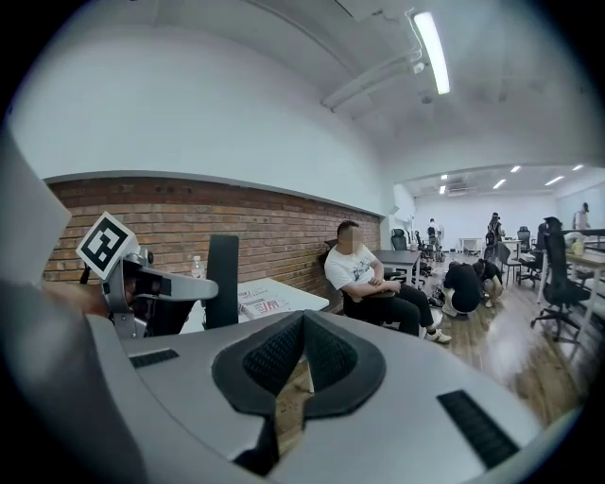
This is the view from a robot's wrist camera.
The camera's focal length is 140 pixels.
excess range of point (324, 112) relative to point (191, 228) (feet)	2.3
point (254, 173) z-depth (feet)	2.9
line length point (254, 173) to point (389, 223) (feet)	9.1
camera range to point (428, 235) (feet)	12.3
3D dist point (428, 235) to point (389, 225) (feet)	8.2
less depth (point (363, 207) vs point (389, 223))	point (363, 207)
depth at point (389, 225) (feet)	8.8
